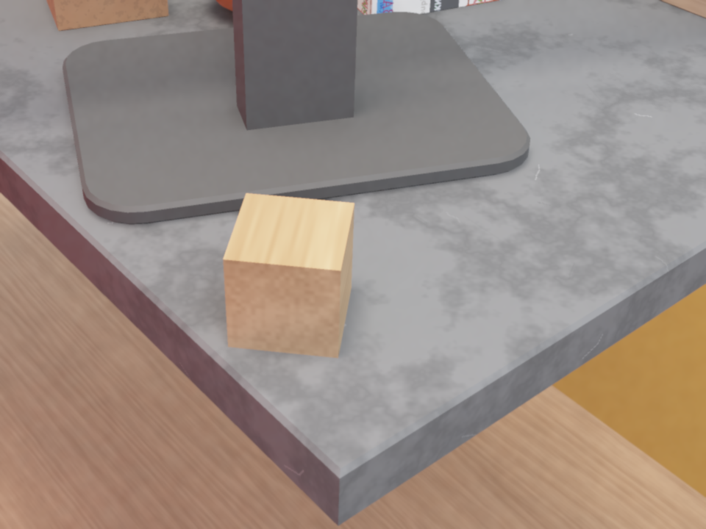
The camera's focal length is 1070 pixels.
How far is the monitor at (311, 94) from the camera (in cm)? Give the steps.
True size ≈ 21.8 cm
Opposite edges: (72, 128), (479, 71)
Size in pixels = sqrt((479 - 72)^2 + (128 - 71)^2) = 411 px
Depth = focal length * true size / size in pixels = 1070 * 21.8 / 411 = 56.8 cm
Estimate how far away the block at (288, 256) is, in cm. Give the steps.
True size ≈ 6.1 cm
Opposite edges: (279, 351), (294, 198)
Size in pixels = sqrt((294 - 279)^2 + (351 - 198)^2) = 154 px
Depth = focal length * true size / size in pixels = 1070 * 6.1 / 154 = 42.4 cm
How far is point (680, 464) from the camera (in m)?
1.433
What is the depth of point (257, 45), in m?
0.503
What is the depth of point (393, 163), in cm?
51.0
